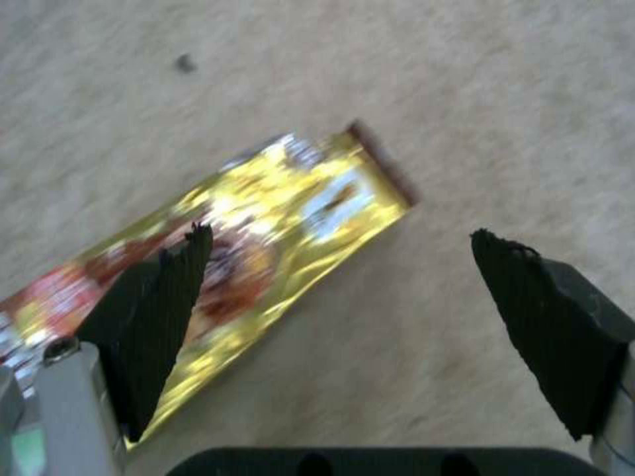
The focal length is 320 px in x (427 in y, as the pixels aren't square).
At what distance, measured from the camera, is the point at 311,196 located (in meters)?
0.158

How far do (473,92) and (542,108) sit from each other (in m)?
0.049

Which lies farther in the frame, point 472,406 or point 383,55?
point 383,55

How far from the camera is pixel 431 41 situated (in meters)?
0.223

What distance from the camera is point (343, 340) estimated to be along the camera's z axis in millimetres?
155

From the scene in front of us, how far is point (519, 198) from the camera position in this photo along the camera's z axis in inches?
7.59

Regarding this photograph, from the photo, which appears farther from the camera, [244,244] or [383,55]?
[383,55]

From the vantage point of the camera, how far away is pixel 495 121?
208mm

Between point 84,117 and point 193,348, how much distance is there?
0.121 m

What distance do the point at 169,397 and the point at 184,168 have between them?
8.9cm

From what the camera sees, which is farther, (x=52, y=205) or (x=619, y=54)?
(x=619, y=54)

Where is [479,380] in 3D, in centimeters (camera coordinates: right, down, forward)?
(7.9, 5.2, 15.7)

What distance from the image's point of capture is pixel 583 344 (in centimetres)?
7.6

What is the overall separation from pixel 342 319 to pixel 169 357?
88 millimetres

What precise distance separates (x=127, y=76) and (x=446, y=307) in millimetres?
203

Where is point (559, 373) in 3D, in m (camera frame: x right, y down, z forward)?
(0.063, 0.026, 0.083)

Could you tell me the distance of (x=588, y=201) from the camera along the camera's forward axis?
19.8 centimetres

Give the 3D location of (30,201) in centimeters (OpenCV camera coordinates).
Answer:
(-14.4, -1.4, 16.0)

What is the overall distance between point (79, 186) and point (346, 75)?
0.516 feet

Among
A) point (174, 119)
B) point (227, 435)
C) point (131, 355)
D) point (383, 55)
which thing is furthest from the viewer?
point (383, 55)

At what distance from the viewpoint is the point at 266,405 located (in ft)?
0.471

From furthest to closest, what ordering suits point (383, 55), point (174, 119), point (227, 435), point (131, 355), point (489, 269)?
point (383, 55) > point (174, 119) > point (227, 435) > point (489, 269) > point (131, 355)

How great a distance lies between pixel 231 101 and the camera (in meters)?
0.190
